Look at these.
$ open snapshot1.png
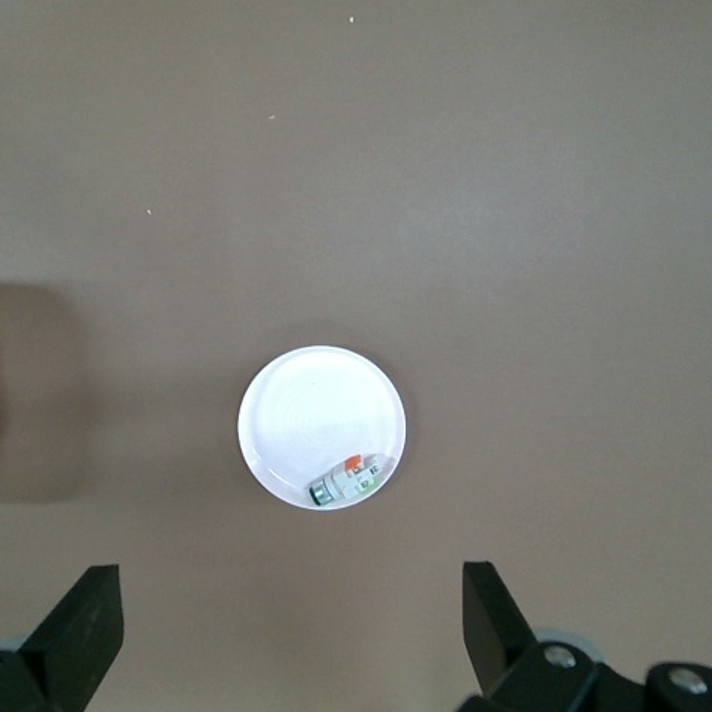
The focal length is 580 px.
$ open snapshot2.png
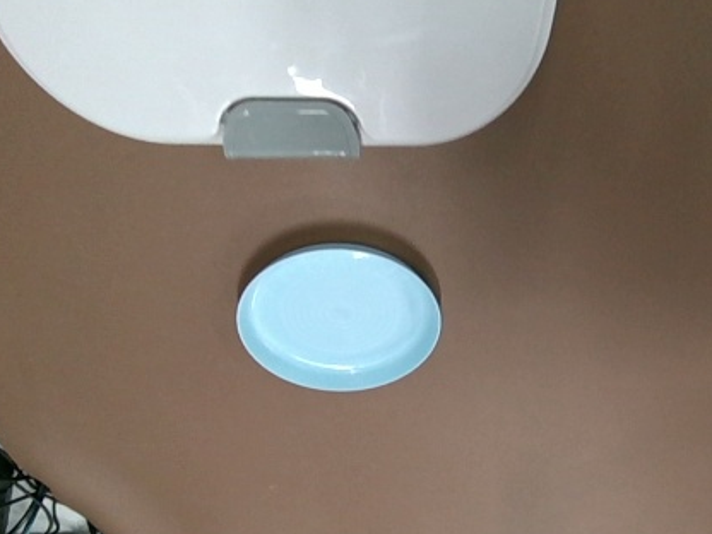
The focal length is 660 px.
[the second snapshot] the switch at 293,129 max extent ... 63mm.
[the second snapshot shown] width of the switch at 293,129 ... 27mm.
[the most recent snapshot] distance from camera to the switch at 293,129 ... 314mm.
